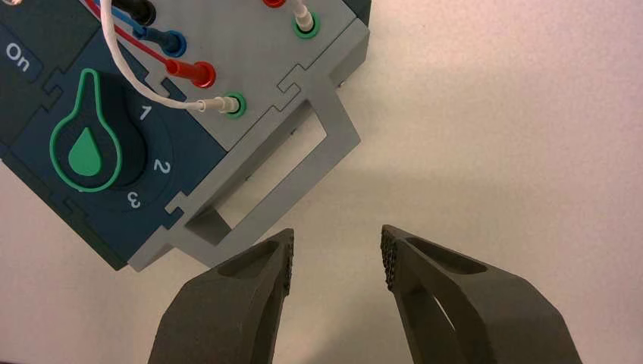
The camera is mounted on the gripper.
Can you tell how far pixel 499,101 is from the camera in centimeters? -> 23.7
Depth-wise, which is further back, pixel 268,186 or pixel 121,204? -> pixel 268,186
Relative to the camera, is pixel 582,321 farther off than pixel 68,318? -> no
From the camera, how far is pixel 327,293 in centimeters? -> 27.9
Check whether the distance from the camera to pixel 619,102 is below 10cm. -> no
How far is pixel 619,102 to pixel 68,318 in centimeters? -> 50.4
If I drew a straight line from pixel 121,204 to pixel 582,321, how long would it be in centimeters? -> 35.0
